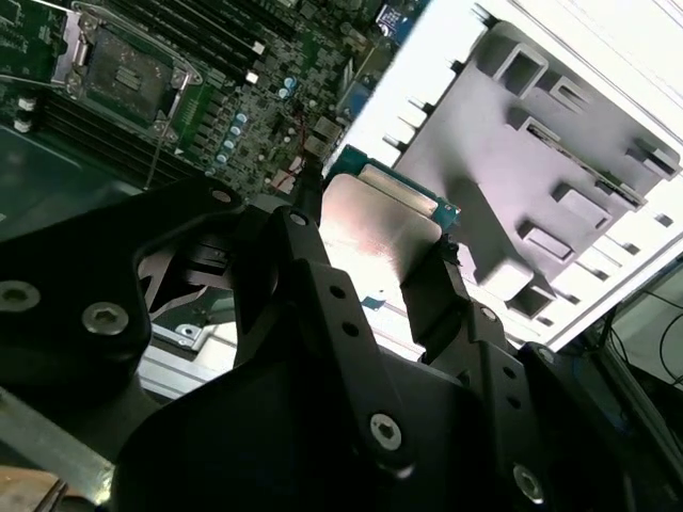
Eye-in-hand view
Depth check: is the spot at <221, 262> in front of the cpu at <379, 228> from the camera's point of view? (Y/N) Y
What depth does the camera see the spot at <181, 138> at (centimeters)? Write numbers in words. thirty-six centimetres
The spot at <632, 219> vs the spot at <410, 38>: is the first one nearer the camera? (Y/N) N
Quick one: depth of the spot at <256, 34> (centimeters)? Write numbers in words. thirty-two centimetres
